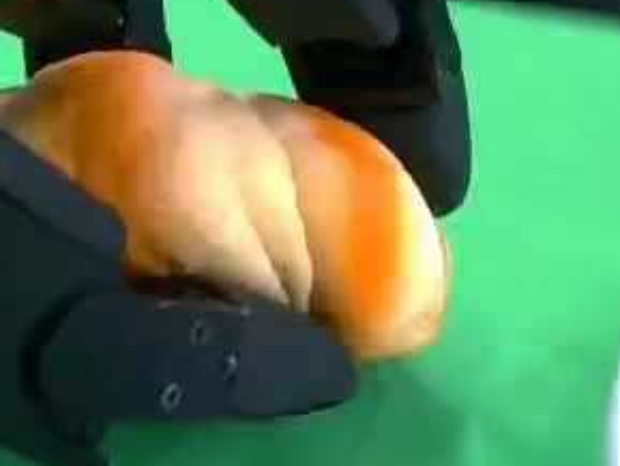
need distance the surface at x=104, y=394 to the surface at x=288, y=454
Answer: 3.1 inches
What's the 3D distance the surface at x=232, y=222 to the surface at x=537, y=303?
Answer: 4.8 inches
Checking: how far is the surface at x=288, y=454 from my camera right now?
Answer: 6.9 inches
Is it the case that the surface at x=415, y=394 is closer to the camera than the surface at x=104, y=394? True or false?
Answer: false
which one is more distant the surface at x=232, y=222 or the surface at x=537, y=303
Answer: the surface at x=537, y=303
